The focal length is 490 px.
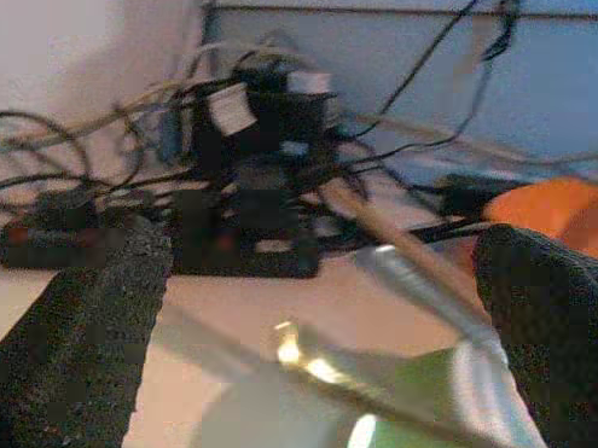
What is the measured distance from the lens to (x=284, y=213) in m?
0.360

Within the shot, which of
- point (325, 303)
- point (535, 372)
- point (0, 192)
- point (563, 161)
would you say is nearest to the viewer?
point (535, 372)

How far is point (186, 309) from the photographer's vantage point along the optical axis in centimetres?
32.8

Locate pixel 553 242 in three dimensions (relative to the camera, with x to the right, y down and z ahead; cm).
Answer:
(4.5, 0.3, 8.9)

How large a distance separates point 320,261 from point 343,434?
164 mm

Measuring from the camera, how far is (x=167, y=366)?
10.83 inches

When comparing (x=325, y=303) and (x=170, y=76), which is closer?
(x=325, y=303)

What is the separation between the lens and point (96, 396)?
0.225 feet

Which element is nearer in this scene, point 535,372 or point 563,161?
point 535,372

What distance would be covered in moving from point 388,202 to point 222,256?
0.747 ft

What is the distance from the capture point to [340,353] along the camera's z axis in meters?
0.292

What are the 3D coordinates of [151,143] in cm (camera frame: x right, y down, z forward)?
(-18.5, -10.1, 59.8)

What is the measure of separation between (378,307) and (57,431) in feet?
0.978

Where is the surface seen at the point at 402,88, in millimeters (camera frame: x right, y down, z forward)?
(117, -154, 555)

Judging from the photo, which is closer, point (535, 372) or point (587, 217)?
point (535, 372)

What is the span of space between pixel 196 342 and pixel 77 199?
163 mm

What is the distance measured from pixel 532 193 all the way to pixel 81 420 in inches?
16.28

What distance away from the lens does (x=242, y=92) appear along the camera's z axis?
1.674 ft

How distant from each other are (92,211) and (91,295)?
332 mm

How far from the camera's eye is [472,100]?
521 mm

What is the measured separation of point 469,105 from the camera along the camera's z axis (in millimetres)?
523

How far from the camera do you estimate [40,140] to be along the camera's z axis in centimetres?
45.7

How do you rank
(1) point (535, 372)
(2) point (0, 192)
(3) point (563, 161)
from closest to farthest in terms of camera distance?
1. (1) point (535, 372)
2. (2) point (0, 192)
3. (3) point (563, 161)
